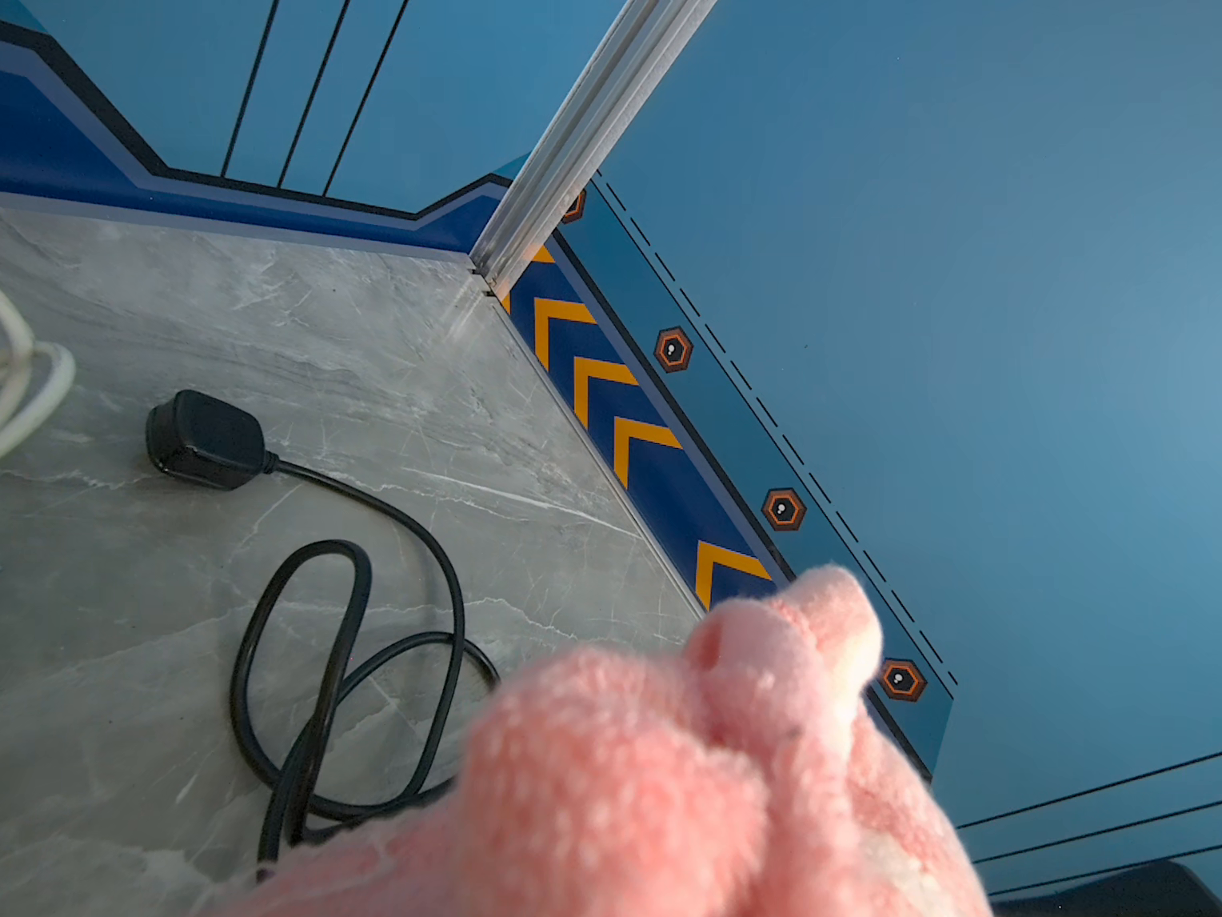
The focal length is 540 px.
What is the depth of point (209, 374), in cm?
32.7
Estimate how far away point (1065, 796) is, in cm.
50.0
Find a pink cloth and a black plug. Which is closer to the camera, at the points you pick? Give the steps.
Pink cloth: at (687, 808), depth: about 6.1 cm
Black plug: at (201, 434), depth: about 27.0 cm
Comparison: 6.1 < 27.0
Closer: pink cloth
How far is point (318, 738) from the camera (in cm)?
26.3
